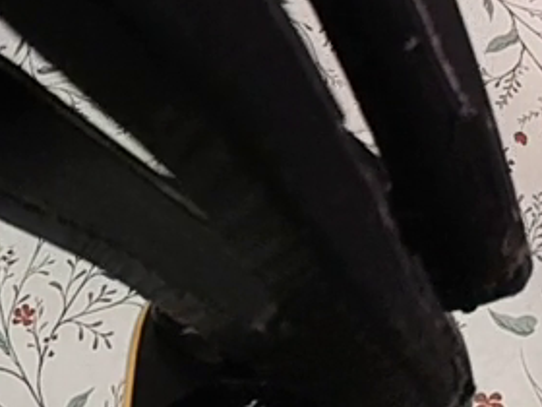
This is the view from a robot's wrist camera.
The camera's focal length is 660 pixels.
Q1. distance the spot at (401, 72) and the spot at (533, 76)
[centimetres] A rough figure will do.
A1. 44

Q2. Depth-wise, the spot at (508, 8) or the spot at (401, 121): which comes first?
A2. spot at (401, 121)

Q3. Of the spot at (533, 76) and the spot at (401, 72), which is a longer way from the camera?
A3. spot at (533, 76)

Q4. Checking: how far is the spot at (529, 363) from my camera right now (centimetres)? A rough figure will do.
A4. 32

Q5. Can you estimate how far the spot at (72, 274) is from the spot at (401, 121) (centimetres)? A rough figure will do.
A5. 38

Q6. Along the viewing direction, how far away is the spot at (72, 274) (centimetres)? A rough figure will do.
A6. 40

Q7. i need the depth for the spot at (12, 128)
[centimetres] A rough figure will do.
A7. 5

Q8. Find the real distance, not the image one, between the spot at (12, 128) and the spot at (529, 363). [centimetres] A rough figure will do.
A8. 32

